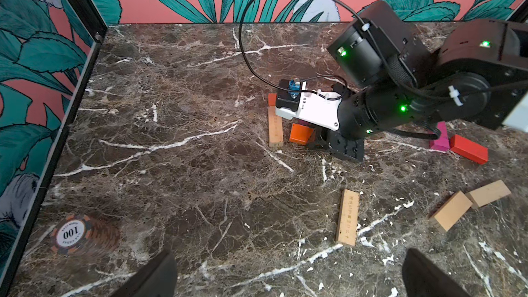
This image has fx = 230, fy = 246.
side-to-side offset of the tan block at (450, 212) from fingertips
10.2 inches to the right
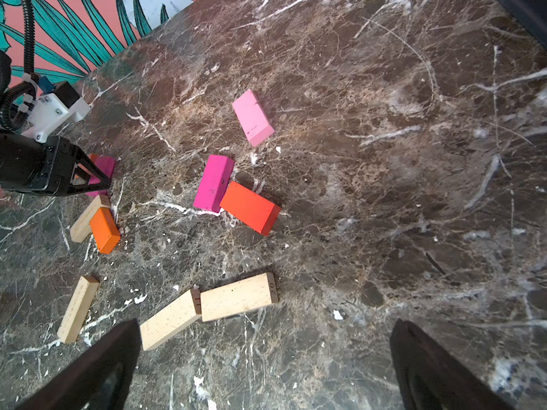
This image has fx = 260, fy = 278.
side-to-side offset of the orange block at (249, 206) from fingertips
0.6 inches to the left
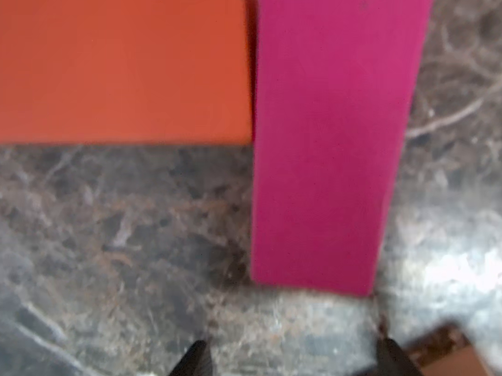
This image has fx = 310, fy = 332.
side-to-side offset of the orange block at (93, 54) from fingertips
1.5 inches to the left
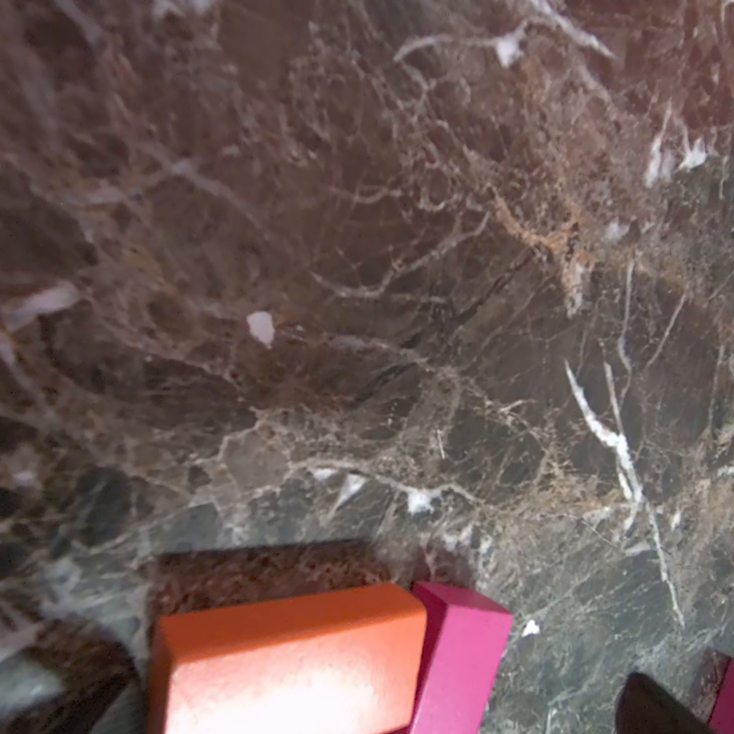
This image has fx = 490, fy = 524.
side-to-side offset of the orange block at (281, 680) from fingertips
0.7 inches to the left
